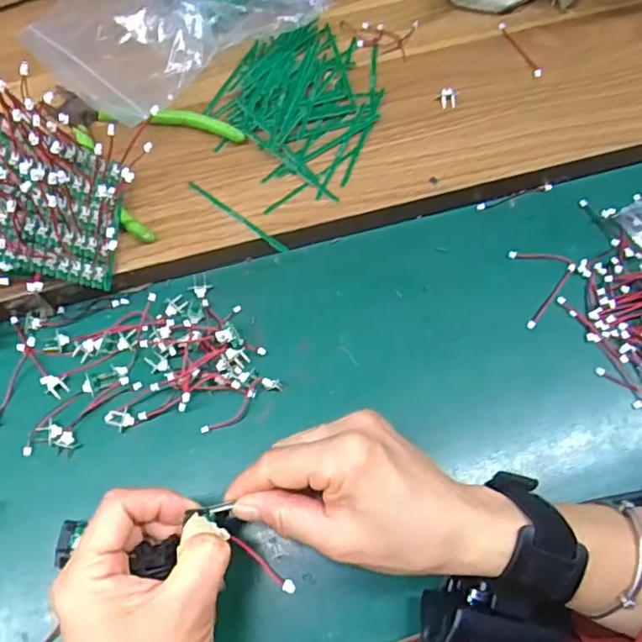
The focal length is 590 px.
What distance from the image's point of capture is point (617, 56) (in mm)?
446

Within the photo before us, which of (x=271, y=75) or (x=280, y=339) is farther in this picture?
(x=271, y=75)

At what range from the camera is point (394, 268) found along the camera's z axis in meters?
0.411

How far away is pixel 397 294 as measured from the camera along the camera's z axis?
40.1 centimetres

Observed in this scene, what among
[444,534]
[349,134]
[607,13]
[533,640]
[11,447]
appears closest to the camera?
[444,534]

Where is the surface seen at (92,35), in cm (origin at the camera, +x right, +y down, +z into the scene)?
(-17.5, -21.9, 45.0)

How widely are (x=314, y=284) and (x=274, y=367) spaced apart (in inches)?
2.60

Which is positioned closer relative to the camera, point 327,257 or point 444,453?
point 444,453

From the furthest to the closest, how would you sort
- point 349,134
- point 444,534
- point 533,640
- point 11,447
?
point 349,134, point 11,447, point 533,640, point 444,534

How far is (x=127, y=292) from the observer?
0.404m

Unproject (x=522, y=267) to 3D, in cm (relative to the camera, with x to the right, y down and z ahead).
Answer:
(13.9, -3.7, 40.6)

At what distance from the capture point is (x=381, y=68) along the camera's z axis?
0.443 m

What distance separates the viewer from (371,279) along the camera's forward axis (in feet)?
1.337

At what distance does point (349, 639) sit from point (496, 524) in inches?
4.49

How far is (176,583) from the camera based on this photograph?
253mm

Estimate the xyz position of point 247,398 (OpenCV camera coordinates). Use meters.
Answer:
(-0.047, 0.049, 0.373)

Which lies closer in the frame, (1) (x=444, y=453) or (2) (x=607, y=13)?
(1) (x=444, y=453)

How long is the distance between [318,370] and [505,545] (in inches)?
6.23

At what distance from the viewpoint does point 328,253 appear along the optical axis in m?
0.416

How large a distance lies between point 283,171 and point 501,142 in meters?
0.156

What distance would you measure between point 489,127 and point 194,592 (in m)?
0.353

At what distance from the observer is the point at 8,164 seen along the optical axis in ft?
1.102

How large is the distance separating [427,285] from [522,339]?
0.236 feet
